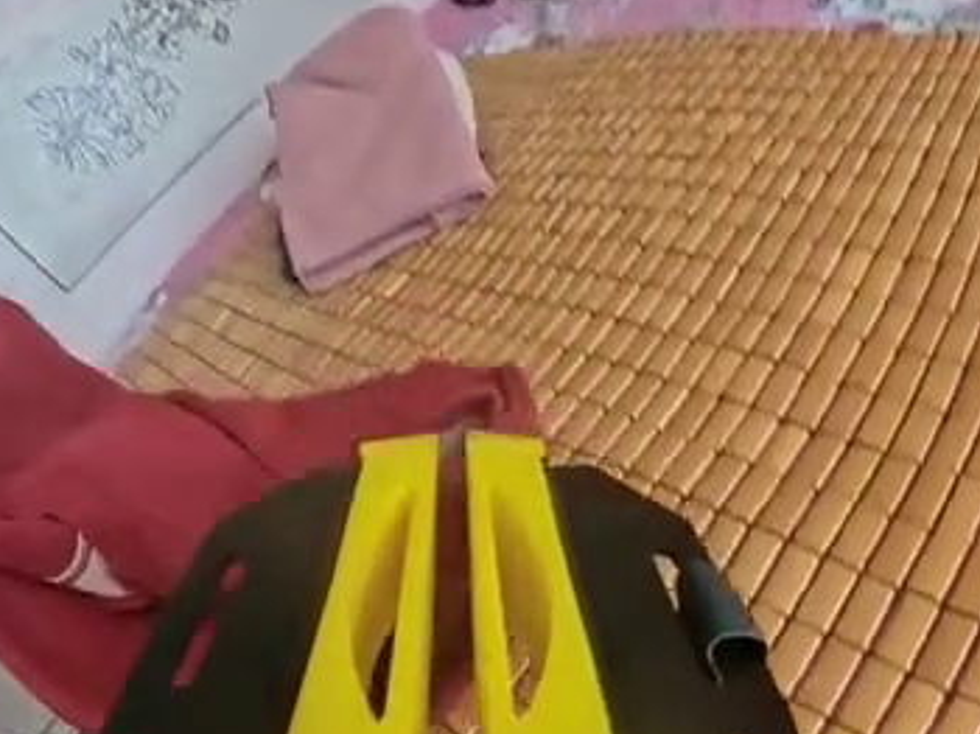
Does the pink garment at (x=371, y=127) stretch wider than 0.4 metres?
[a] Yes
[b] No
b
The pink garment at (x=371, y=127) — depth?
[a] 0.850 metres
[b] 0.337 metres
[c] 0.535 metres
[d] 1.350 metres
a
